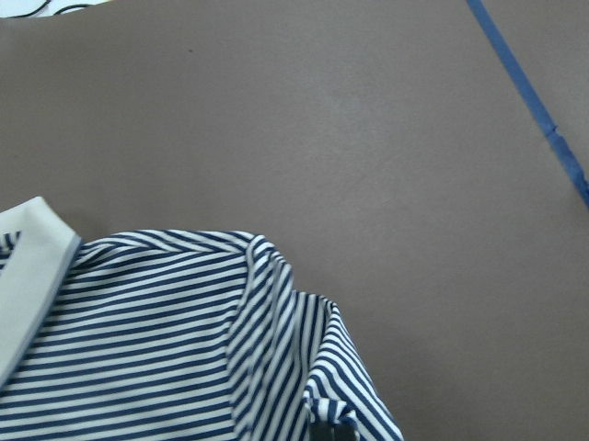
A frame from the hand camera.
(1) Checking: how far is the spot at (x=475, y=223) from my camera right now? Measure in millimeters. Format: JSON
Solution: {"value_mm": 255}
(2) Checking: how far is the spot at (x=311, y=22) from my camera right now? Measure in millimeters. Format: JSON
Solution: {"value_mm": 327}
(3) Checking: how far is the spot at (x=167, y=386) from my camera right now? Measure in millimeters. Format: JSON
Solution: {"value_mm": 230}
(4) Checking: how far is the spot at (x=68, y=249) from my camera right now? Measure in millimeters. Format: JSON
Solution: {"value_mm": 254}
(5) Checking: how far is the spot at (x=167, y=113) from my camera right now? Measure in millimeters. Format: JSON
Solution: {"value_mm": 307}
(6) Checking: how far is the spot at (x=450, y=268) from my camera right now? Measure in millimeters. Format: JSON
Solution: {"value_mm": 246}
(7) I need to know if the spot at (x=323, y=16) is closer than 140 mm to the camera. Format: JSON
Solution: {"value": false}
